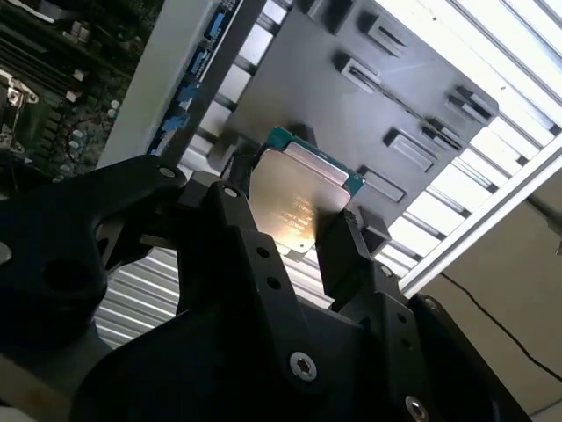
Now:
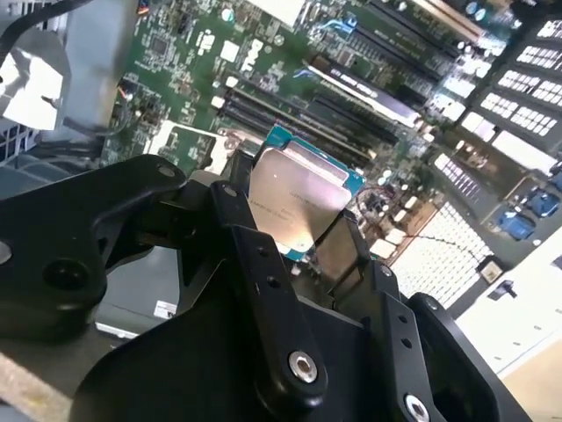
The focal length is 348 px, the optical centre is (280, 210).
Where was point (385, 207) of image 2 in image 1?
hidden
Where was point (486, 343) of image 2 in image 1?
hidden
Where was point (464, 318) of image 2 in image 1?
hidden
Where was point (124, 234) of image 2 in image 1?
on the gripper
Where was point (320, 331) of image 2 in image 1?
on the gripper
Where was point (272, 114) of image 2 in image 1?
out of view
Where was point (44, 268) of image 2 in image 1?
on the gripper
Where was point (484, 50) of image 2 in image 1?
out of view
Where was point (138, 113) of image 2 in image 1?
out of view
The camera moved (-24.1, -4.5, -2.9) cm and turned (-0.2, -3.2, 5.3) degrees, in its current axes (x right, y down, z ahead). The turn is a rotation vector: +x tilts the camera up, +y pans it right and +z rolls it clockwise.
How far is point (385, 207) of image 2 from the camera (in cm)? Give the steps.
Match in image 1: hidden, so can't triangulate
Estimated depth: about 35.8 cm
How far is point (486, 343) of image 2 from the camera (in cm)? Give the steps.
Match in image 1: hidden, so can't triangulate
Estimated depth: about 53.2 cm
